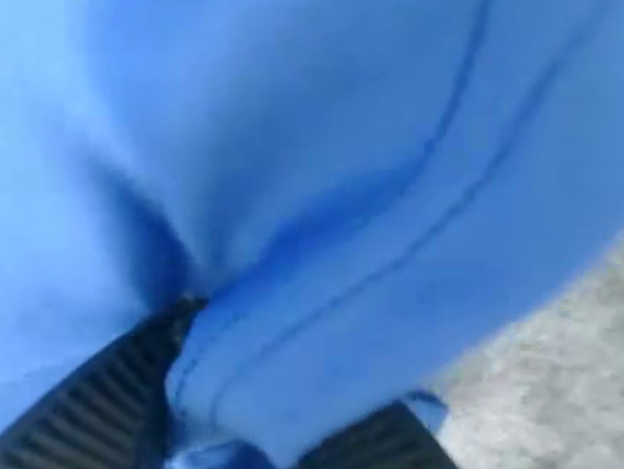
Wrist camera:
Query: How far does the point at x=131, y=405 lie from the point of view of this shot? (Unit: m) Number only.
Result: 0.101
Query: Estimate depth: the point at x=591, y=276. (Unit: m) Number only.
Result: 0.124
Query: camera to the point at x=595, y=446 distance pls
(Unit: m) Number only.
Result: 0.151
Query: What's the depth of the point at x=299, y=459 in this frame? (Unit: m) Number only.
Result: 0.095
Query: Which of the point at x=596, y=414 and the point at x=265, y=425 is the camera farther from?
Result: point at x=596, y=414
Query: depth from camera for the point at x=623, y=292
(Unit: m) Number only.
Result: 0.127
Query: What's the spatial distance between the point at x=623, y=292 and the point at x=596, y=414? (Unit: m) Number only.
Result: 0.032
